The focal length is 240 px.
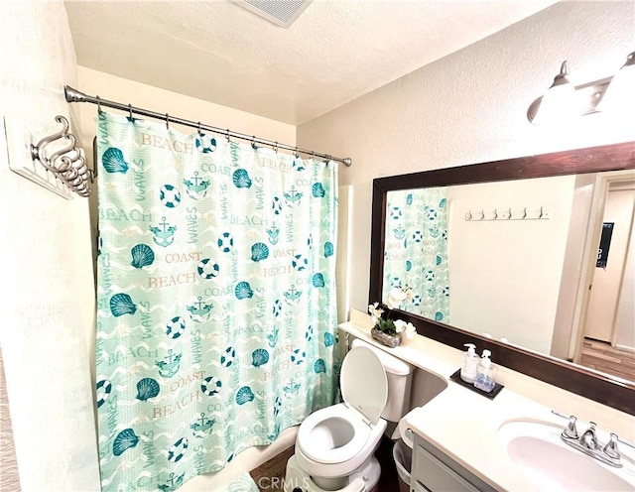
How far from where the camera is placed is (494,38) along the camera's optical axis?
1134 millimetres

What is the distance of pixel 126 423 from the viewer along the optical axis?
1.19 m

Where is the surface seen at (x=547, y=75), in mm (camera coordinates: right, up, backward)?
(945, 700, -1008)

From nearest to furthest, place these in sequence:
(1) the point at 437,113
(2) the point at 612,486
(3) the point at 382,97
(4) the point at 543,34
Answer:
(2) the point at 612,486 < (4) the point at 543,34 < (1) the point at 437,113 < (3) the point at 382,97

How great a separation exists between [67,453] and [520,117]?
200 centimetres

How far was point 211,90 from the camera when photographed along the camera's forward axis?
1.67m

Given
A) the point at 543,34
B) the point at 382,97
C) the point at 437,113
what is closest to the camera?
the point at 543,34

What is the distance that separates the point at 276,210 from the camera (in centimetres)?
157

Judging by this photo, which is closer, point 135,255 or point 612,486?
point 612,486

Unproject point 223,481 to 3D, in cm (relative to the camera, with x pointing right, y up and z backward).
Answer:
(-58, -146, -151)

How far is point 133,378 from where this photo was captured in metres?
1.20

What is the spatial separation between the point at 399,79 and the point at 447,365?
5.53ft

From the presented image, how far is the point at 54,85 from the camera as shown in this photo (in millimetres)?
806

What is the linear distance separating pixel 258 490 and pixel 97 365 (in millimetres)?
1205

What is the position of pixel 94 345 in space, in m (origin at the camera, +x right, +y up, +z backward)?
(-1.02, -0.46, -1.12)

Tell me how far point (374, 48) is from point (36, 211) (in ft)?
4.90

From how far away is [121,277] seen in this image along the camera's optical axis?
114 centimetres

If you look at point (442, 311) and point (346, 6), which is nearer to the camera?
point (346, 6)

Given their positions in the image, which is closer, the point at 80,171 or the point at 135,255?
the point at 80,171

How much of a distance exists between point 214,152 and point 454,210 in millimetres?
1356

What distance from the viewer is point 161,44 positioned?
4.09 ft

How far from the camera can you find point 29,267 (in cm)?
52

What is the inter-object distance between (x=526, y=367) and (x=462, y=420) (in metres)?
0.40
